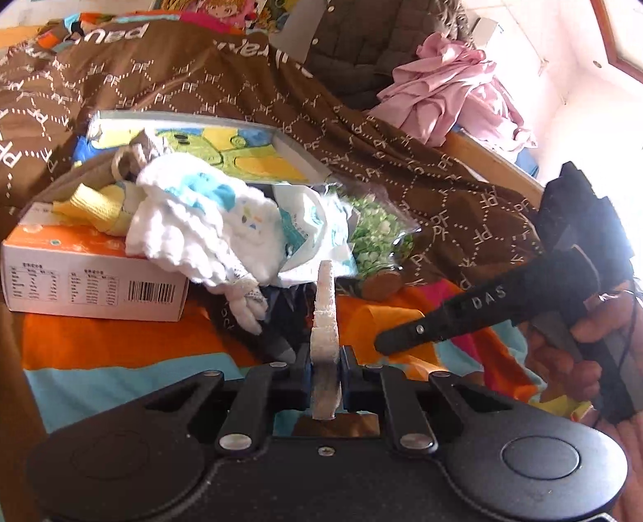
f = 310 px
Of the surface at (388, 223) and the striped blanket at (117, 346), the camera is closer to the striped blanket at (117, 346).
Of the surface at (469, 192) and the yellow cloth at (92, 208), the camera is closer to the yellow cloth at (92, 208).
Of the surface at (187, 502) and the surface at (167, 422), the camera is closer to the surface at (187, 502).
Of the surface at (403, 74) and the surface at (250, 386), the camera is closer to the surface at (250, 386).
The real-world distance between the striped blanket at (117, 346) and the yellow cloth at (92, 208) is approximately 8.3 centimetres.
From the lens, the surface at (561, 404) is about 25.7 centimetres away.
